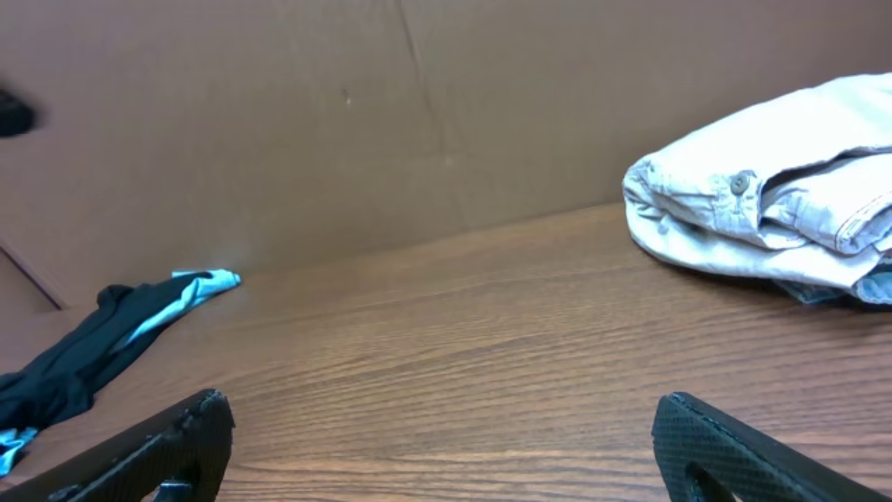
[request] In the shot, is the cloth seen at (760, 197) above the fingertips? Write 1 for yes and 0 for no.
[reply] 1
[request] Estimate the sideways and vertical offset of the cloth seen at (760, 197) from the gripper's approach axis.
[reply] right: 23.5cm, down: 3.2cm
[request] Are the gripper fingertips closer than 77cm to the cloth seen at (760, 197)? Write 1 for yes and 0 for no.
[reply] 1
